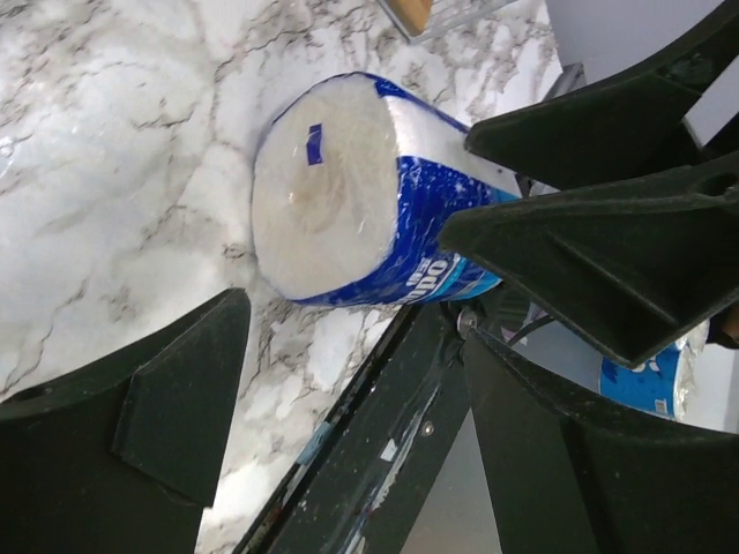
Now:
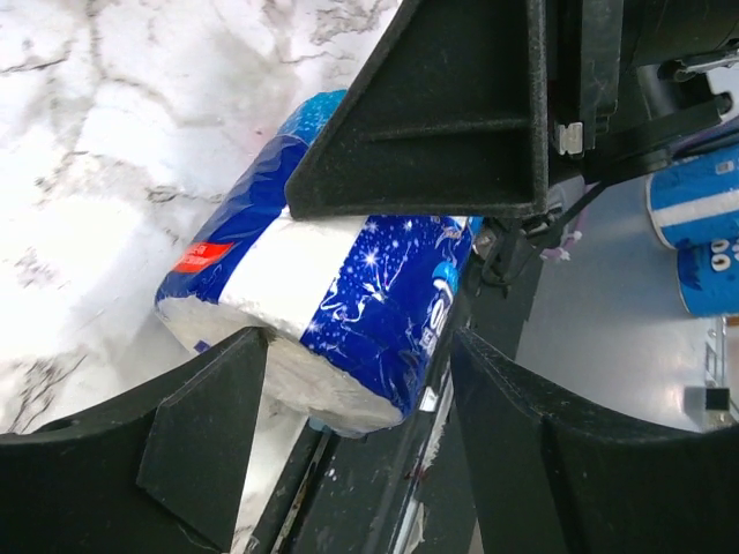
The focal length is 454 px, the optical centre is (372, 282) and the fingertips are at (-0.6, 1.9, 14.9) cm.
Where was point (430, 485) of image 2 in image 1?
[373, 523]
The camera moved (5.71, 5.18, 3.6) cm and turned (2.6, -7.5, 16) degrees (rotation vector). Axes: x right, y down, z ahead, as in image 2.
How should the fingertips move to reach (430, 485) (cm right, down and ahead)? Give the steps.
Match in image 1: (373, 523)
Lens distortion: small
With the camera's turn undone = (373, 523) rotated by (-2.6, 7.5, -16) degrees = (506, 536)
Parallax in x = 506 - 430 = 76 px
Pixels from centre = 506 - 372 = 134 px
Depth = (focal length * move right - pixels from centre * move ahead) / parallax = (454 * 5.71 - 134 * 3.6) / 76 = (2592.34 - 482.4) / 76 = 2109.94 / 76 = 27.8 cm
Right of the camera = (x - centre x) * depth / focal length = (430 - 372) * 27.8 / 454 = 3.6 cm
Down from the camera = (y - centre y) * depth / focal length = (485 - 282) * 27.8 / 454 = 12.4 cm
From the fingertips = (right, down, depth) - fingertips = (3.6, 12.4, 27.8) - (-0.6, 1.9, 14.9) = (4.2, 10.5, 12.9) cm
Between the fingers? no
